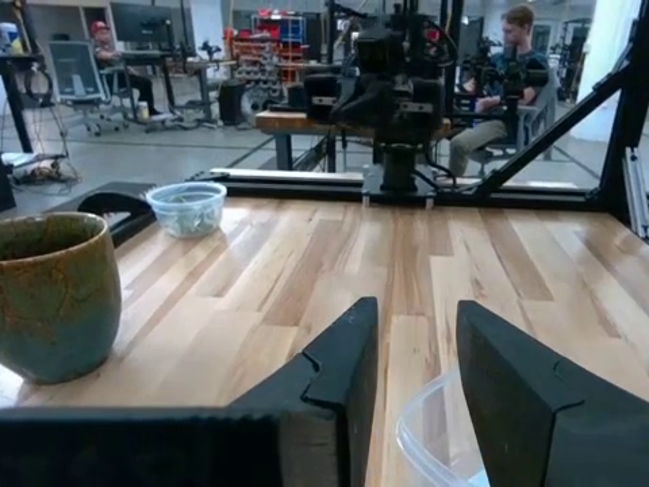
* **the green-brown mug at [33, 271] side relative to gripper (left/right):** left
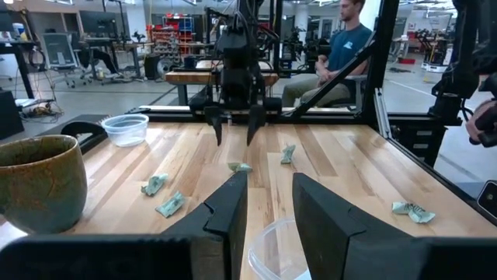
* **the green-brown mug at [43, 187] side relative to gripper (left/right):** left
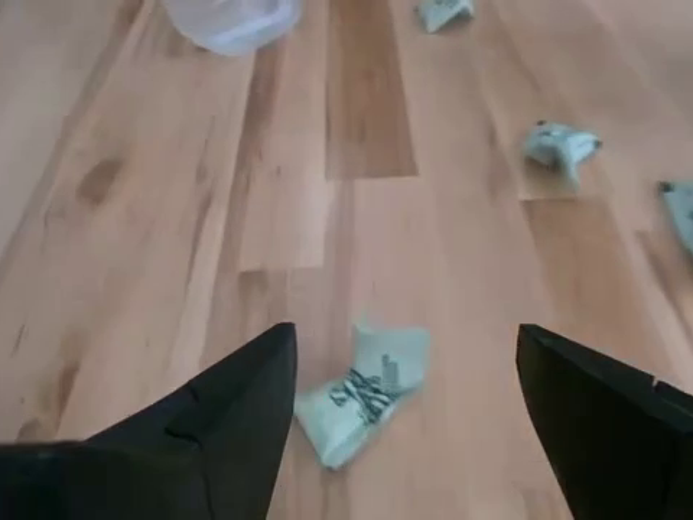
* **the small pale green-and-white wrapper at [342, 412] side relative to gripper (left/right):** left
